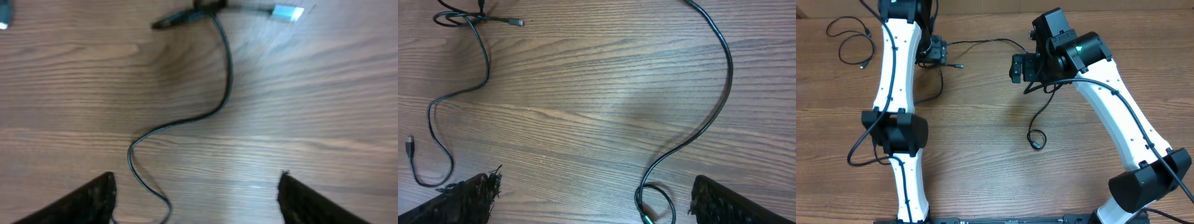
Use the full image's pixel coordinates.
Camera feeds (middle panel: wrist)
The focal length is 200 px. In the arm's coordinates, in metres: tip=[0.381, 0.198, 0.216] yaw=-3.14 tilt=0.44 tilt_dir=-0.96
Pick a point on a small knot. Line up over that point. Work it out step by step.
Small knot: at (460, 18)
Going straight down, the gripper lands at: (633, 123)
Error right in the picture ≈ -0.335 m
Error up in the picture ≈ 0.190 m
Picture right, in the arm's axes = (cos(yaw), sin(yaw)) = (cos(-3.14), sin(-3.14)) = (-1.000, -0.002)
Picture up, in the arm's axes = (-sin(yaw), cos(yaw)) = (0.002, -1.000)
Move = error right × picture right + error up × picture up = -0.335 × (-1.000, -0.002) + 0.190 × (0.002, -1.000) = (0.335, -0.189) m
Target = tip + move = (0.381, 0.198) + (0.335, -0.189) = (0.716, 0.009) m
Length of the move = √(0.335² + (-0.189)²) = 0.385 m
Lined up to begin with (within 0.02 m)? 0.385 ≥ 0.02, so no
